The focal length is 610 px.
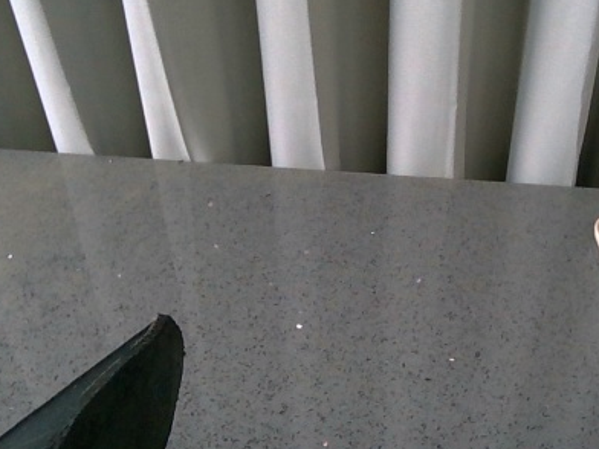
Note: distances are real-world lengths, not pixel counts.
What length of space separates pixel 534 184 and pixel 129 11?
0.449m

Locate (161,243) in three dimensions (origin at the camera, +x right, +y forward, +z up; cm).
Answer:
(-12.4, 57.4, -1.7)

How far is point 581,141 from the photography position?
59.8cm

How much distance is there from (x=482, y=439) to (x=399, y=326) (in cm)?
11.2

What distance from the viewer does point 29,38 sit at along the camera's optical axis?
65.3 centimetres

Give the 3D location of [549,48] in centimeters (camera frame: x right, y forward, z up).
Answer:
(23.4, 54.7, 16.6)

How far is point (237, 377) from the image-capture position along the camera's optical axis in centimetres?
42.5

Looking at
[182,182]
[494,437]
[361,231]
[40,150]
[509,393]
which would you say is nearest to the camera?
[494,437]

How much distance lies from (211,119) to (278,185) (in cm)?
11.0

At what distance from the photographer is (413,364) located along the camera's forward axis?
0.424 meters

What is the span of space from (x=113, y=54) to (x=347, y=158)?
0.918ft

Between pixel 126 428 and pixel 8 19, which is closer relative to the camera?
pixel 126 428

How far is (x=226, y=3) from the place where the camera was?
63.0 cm

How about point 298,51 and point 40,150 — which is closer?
point 298,51

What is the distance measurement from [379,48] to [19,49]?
41.2 cm

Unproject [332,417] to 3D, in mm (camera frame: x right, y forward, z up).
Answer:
(22, 391, -123)

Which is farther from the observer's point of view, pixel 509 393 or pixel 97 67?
pixel 97 67

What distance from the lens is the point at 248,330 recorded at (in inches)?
18.29

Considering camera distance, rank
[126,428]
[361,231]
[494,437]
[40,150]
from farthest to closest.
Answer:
1. [40,150]
2. [361,231]
3. [494,437]
4. [126,428]

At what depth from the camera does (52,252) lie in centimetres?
57.3

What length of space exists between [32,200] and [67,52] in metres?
0.159

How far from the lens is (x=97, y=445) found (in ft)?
0.255

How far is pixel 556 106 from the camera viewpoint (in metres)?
0.574
